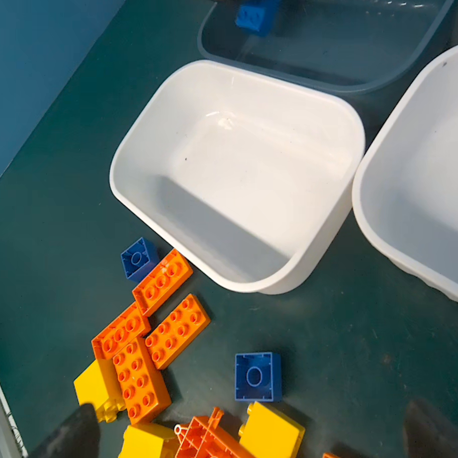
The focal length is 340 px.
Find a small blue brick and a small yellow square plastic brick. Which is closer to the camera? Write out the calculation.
Small blue brick: at (256, 366), depth ≈ 27.2 cm
Small yellow square plastic brick: at (269, 435), depth ≈ 24.4 cm
Comparison: 24.4 < 27.2
Closer to the camera: small yellow square plastic brick
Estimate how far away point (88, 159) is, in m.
0.502
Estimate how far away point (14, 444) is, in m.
0.377
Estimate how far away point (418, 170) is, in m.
0.275
